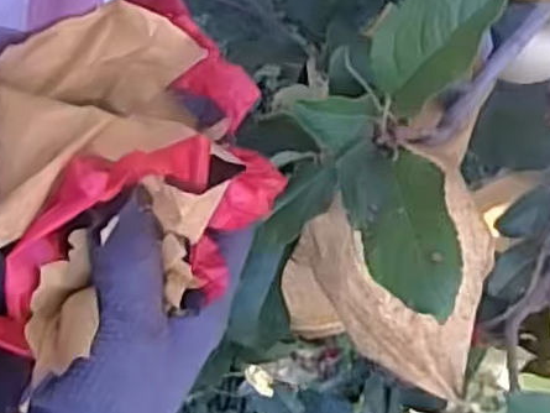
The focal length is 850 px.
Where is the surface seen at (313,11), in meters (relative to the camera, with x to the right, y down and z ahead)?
(0.019, -0.100, 0.443)

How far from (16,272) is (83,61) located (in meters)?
0.080

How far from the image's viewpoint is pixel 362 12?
440 millimetres

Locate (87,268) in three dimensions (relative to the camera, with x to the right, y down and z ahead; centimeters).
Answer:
(-6.9, 2.3, 30.9)

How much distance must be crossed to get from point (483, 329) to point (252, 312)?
1.022 ft

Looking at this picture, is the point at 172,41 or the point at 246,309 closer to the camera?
the point at 172,41

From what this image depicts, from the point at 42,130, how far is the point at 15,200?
0.030 metres

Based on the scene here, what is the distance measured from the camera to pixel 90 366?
30.3cm

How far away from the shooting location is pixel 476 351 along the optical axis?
69.9 cm

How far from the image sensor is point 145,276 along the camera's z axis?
1.000 feet

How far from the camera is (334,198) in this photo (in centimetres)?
38.2

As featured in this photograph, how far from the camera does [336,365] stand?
5.138ft

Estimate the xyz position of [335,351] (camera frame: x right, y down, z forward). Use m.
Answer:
(0.108, 0.266, 1.577)

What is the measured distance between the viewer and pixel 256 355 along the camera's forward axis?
2.043 feet

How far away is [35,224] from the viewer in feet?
0.908

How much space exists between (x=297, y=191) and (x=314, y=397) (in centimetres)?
96.6

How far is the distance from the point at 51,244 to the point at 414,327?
0.598 ft

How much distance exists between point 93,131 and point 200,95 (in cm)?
5.5

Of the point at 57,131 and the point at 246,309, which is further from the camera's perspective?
the point at 246,309

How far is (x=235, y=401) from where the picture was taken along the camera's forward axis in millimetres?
1599
